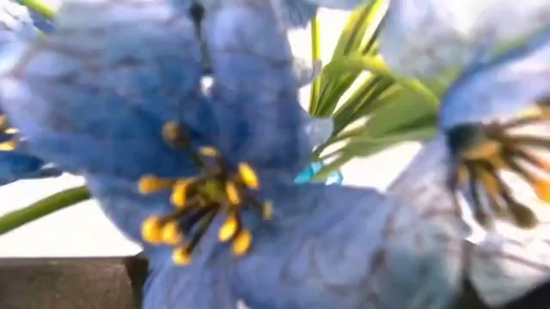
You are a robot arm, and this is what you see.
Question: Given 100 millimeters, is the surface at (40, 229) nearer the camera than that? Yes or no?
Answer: no

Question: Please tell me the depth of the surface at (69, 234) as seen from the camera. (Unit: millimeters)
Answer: About 283 millimeters from the camera.

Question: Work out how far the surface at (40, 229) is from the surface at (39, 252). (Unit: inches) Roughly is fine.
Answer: Looks like 1 inch.

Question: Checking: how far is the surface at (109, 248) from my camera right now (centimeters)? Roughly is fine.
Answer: 28 centimeters.

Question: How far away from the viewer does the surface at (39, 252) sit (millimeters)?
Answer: The camera is 276 millimeters from the surface at (39, 252).

